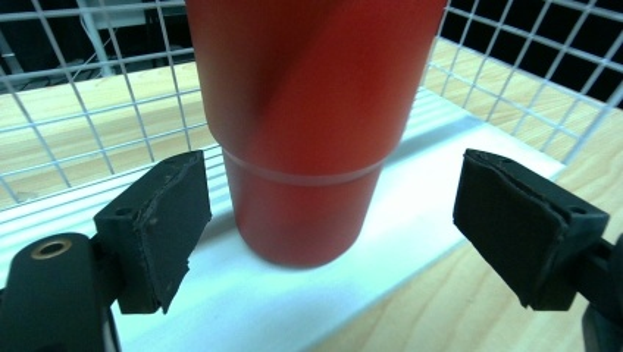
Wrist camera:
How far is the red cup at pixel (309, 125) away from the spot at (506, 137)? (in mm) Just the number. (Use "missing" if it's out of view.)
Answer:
261
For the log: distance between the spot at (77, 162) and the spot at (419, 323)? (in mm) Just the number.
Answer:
255
